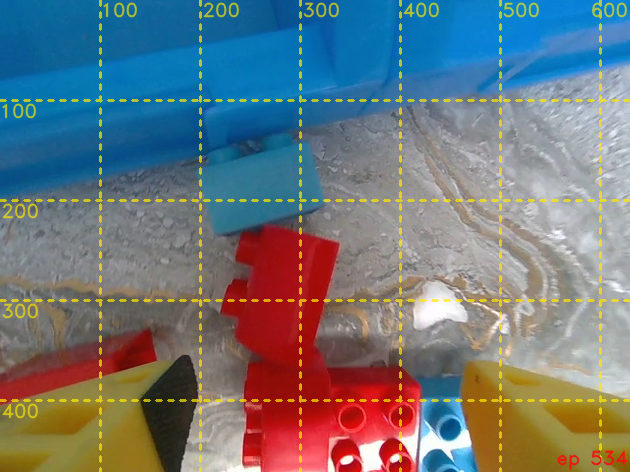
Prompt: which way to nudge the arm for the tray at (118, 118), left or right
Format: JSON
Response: {"answer": "left"}

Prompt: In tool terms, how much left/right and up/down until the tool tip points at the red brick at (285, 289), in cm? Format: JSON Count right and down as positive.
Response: {"right_cm": -1, "down_cm": -2}

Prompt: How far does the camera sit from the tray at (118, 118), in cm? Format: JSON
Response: {"answer_cm": 8}

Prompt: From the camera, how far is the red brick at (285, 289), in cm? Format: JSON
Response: {"answer_cm": 10}

